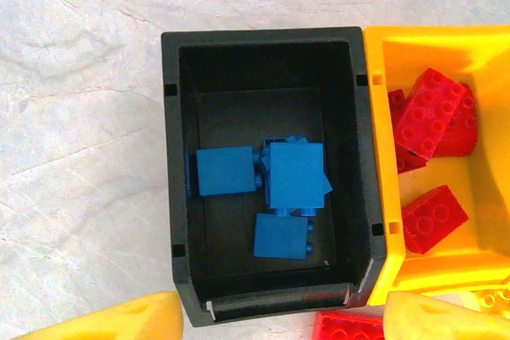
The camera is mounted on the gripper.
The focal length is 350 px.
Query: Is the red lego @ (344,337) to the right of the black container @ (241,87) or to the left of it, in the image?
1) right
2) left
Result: 1
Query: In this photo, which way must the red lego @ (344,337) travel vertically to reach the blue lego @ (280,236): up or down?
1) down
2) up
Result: 2
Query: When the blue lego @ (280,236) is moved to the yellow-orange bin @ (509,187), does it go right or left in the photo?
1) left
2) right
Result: 2
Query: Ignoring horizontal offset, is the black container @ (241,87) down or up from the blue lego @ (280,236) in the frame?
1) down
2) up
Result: 2
